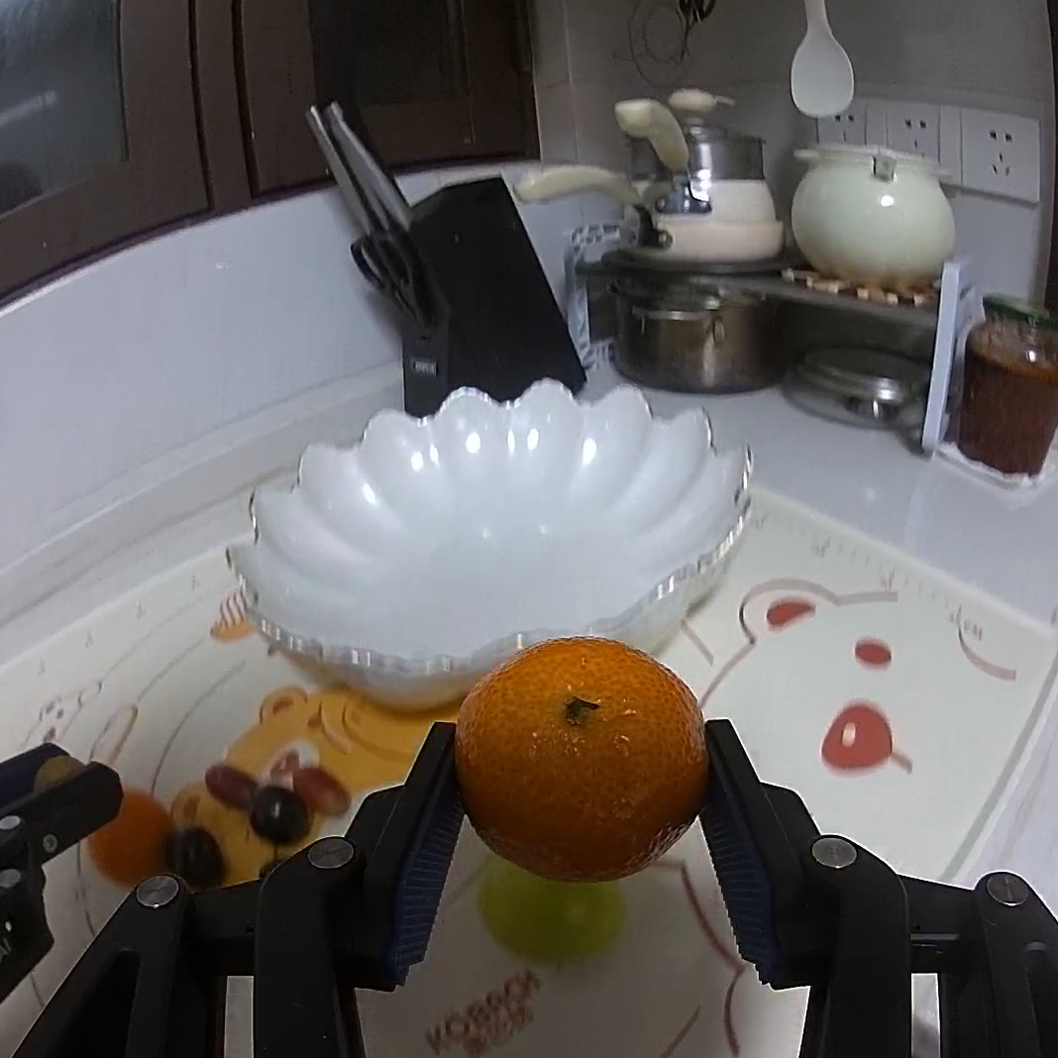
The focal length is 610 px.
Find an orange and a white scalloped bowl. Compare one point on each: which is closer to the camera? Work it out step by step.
Orange: at (579, 745), depth ≈ 9.2 cm
White scalloped bowl: at (474, 531), depth ≈ 39.9 cm
Compare the depths: 9.2 < 39.9
Closer: orange
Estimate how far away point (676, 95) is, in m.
0.474
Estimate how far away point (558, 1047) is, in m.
0.155
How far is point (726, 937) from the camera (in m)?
0.182
